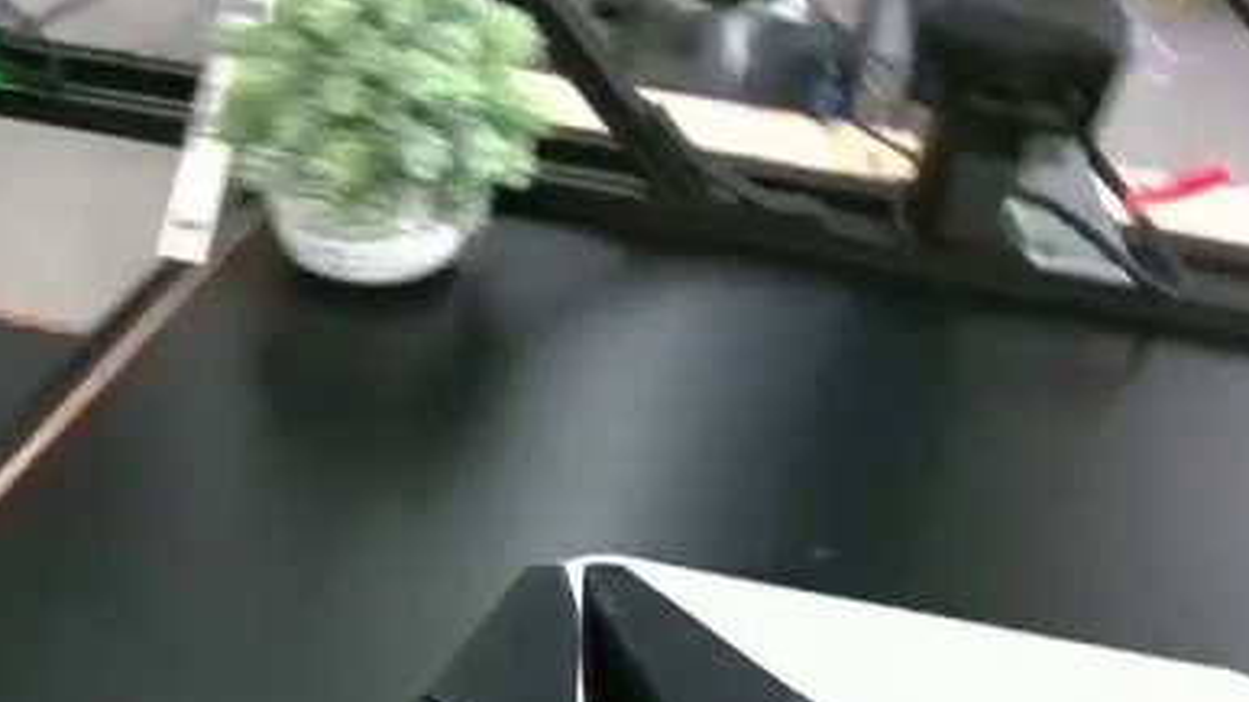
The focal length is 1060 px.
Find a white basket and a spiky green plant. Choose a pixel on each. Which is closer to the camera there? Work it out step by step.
White basket: at (393, 253), depth: about 53.3 cm
Spiky green plant: at (380, 121), depth: about 47.8 cm
Comparison: 47.8 < 53.3
Closer to the camera: spiky green plant
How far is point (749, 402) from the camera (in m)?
0.486
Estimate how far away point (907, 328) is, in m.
0.541
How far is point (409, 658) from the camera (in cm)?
36.3
